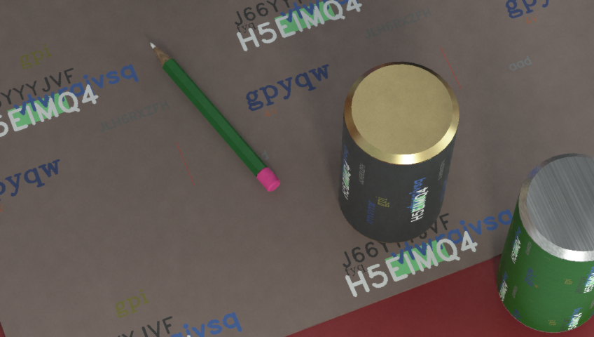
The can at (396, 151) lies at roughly 102.7 cm from the camera.
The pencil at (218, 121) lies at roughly 116.0 cm from the camera.
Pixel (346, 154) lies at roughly 106.5 cm from the camera.
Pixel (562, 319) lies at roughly 108.5 cm from the camera.
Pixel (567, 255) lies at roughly 100.3 cm from the camera.
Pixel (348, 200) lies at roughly 110.9 cm from the camera.
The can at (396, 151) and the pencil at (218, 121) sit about 17.2 cm from each other.
